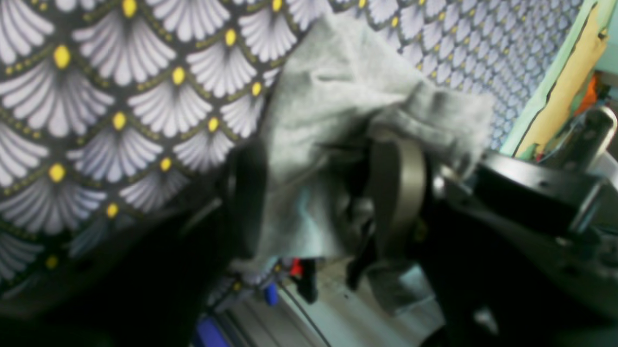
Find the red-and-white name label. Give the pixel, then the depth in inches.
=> No red-and-white name label in this image
What's the 3D distance the point at (x=388, y=66) to the point at (x=265, y=313)? Give it in inches.
=> About 11.1 inches
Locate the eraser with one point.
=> No eraser in view
Can you tell how far the point at (x=378, y=53) is from the camera? Give it in inches.
=> About 7.4 inches
